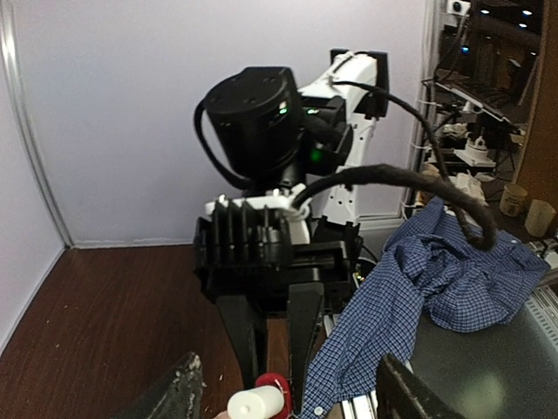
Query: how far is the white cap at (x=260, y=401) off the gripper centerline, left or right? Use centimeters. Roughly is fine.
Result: Just about 1 cm to the left.
